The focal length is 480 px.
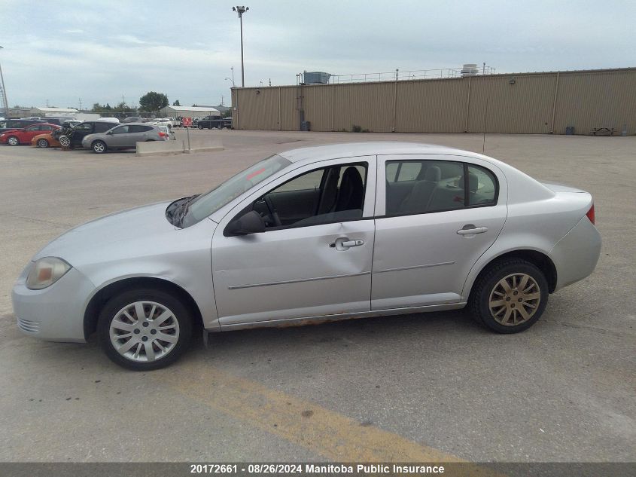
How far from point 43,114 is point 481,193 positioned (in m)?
85.8

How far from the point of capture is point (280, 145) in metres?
29.0

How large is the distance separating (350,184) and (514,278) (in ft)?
5.05

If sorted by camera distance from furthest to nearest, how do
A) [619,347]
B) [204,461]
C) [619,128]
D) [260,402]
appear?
1. [619,128]
2. [619,347]
3. [260,402]
4. [204,461]

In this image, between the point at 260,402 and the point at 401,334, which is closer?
the point at 260,402

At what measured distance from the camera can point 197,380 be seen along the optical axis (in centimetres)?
339

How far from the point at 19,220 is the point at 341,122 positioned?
4263cm

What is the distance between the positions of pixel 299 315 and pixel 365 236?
775mm

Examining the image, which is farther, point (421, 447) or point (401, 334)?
point (401, 334)

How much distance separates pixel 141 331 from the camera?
3426 millimetres

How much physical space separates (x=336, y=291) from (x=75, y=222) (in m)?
6.35

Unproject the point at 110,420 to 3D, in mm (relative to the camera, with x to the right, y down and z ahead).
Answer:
(-1293, 1129, 2963)

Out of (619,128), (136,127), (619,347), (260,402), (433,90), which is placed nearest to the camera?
(260,402)

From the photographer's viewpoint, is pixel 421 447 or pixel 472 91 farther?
pixel 472 91

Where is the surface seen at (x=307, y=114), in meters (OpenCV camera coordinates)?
(-1.13, -13.27, 51.19)

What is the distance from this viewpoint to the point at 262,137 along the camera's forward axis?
124 feet

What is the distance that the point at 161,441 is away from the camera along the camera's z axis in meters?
2.77

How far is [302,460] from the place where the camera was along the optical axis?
2.60 m

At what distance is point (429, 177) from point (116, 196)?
30.2ft

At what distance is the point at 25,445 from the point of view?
8.97ft

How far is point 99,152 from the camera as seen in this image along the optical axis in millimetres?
23844

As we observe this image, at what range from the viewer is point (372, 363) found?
3582 mm

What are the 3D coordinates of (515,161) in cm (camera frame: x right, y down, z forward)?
(718, -280, 1734)
